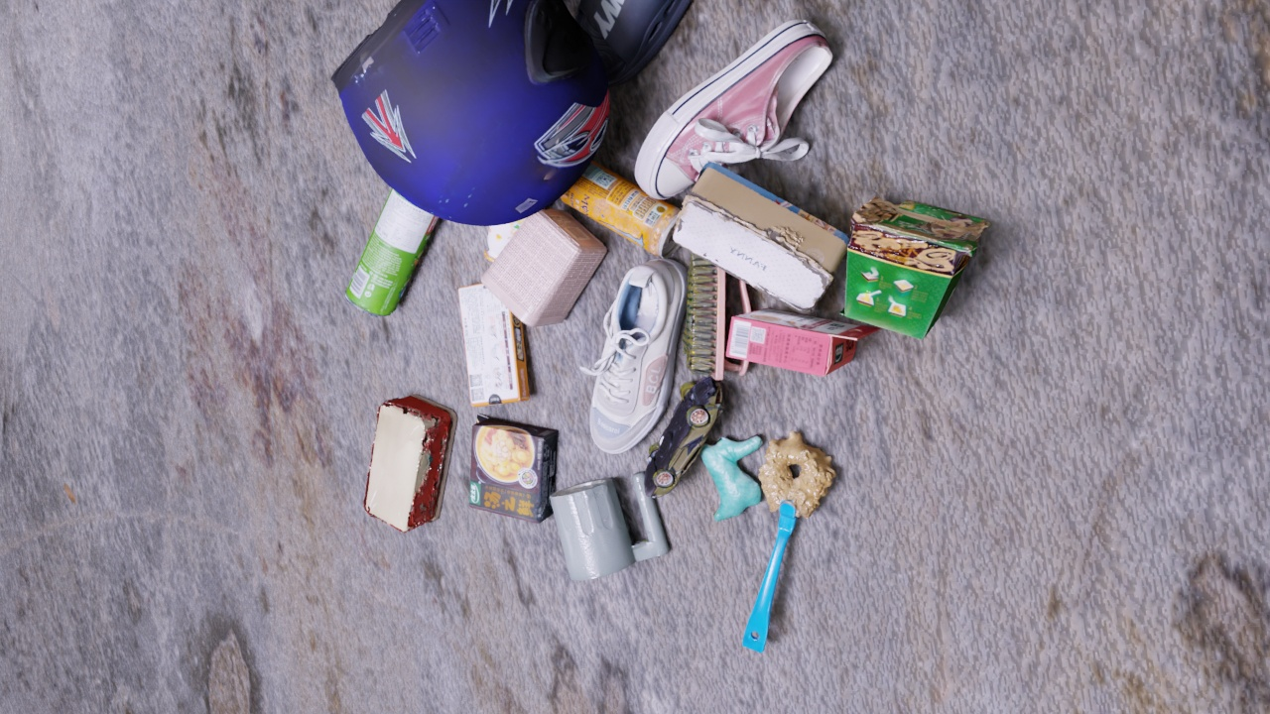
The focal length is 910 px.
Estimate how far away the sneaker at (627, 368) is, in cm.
102.8
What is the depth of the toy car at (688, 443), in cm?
102.8
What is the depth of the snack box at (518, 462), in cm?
115.8
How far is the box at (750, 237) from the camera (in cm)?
92.2
